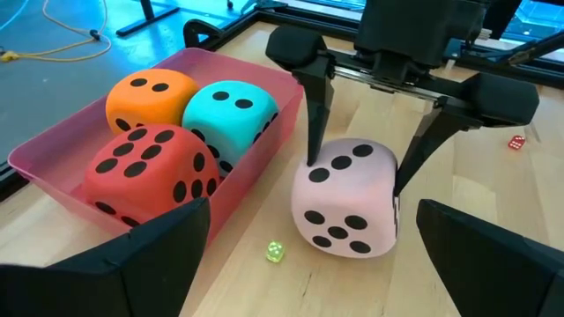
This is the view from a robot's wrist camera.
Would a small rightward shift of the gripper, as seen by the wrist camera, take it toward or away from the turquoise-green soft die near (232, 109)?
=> away from
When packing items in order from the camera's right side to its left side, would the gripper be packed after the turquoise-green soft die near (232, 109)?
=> no
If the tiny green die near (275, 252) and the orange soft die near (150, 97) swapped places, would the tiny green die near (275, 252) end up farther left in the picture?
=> yes
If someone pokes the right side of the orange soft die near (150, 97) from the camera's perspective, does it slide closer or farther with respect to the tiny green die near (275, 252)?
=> farther
